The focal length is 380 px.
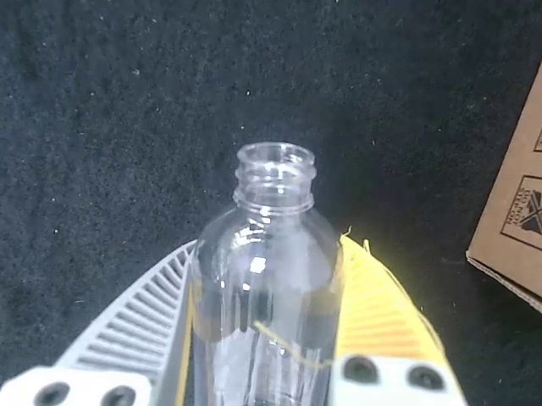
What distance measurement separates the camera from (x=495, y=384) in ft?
0.557

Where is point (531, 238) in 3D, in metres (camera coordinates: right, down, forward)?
(0.093, 0.014, 0.133)

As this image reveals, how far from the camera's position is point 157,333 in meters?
0.090

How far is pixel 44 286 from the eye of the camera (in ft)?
0.532

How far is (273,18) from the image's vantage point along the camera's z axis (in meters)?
0.144

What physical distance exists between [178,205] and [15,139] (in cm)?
6.8

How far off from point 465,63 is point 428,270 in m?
0.083

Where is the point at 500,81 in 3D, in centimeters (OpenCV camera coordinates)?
(9.2, -4.5, 14.9)

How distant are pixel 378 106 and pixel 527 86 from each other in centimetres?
5.8

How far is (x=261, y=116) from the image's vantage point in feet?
0.493

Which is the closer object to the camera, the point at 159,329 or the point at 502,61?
the point at 159,329

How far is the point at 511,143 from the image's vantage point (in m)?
0.152

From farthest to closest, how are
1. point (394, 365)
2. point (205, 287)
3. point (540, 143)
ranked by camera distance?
point (540, 143)
point (205, 287)
point (394, 365)

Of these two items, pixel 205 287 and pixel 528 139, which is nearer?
pixel 205 287

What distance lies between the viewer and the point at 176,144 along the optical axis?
15.2 cm

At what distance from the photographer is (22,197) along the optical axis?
15.6 centimetres
